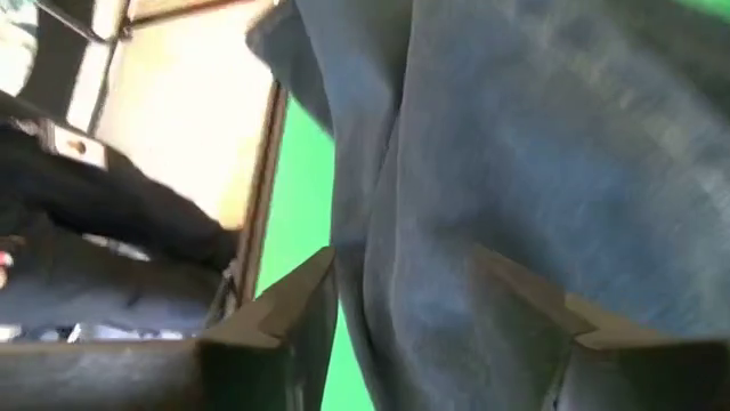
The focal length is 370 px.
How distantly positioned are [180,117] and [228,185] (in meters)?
0.435

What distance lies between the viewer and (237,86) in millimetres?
1454

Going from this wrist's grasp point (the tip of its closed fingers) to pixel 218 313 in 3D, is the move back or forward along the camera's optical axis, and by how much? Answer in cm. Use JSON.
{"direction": "forward", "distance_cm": 15.5}

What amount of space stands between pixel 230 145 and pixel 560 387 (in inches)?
56.78

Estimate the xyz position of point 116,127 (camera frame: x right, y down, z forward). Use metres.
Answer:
(-1.110, -0.358, 1.644)

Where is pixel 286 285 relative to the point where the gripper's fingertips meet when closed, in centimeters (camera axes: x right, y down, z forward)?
(-2.7, -0.2, -3.1)

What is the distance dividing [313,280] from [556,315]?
0.048m

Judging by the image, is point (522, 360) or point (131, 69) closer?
point (522, 360)

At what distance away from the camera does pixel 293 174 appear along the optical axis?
0.931 ft

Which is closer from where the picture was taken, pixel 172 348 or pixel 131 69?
pixel 172 348

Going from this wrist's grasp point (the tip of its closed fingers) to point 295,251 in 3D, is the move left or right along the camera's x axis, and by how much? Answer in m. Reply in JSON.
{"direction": "left", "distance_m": 0.059}

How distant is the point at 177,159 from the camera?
1.453 meters

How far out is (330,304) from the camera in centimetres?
8.8

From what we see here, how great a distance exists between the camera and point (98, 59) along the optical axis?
69.42 inches

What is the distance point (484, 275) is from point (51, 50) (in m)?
2.198

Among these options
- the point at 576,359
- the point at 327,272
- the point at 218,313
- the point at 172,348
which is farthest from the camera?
the point at 218,313

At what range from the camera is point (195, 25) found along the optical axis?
1654 millimetres

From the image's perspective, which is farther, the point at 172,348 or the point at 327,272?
the point at 327,272

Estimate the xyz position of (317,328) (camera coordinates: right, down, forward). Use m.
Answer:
(-0.010, 0.025, 0.077)

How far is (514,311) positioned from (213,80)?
166.1 cm

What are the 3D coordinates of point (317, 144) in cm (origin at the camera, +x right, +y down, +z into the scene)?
(-3.6, -4.8, 28.5)

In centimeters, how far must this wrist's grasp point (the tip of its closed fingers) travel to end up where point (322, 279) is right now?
3.5

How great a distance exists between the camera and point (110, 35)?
5.910 feet

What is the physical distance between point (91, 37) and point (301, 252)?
212.7 centimetres

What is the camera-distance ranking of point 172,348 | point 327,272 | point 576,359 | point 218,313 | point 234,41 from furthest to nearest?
point 234,41
point 218,313
point 327,272
point 576,359
point 172,348

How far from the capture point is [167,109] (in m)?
1.556

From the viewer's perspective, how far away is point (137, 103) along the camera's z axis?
1638 millimetres
